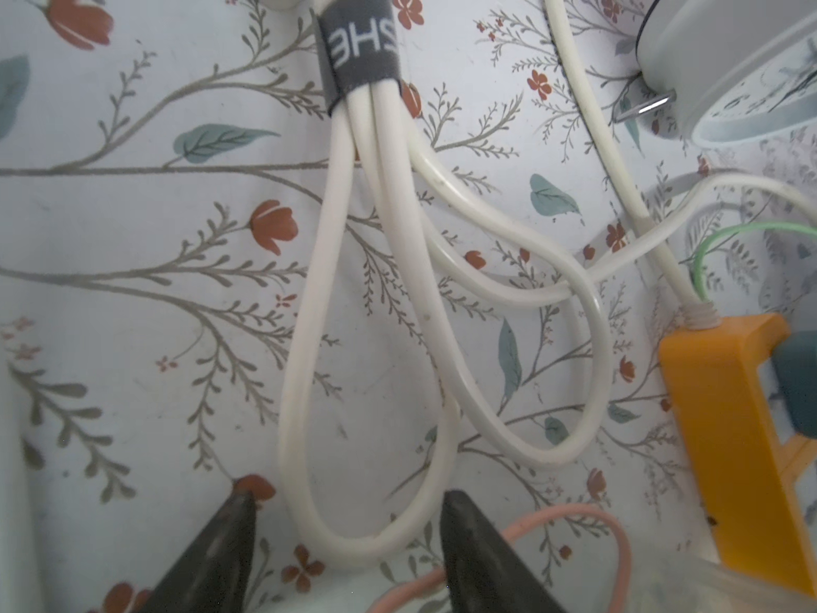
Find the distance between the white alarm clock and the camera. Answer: Roughly 0.142 metres.
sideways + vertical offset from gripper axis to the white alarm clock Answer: 0.161 metres to the right, 0.106 metres up.
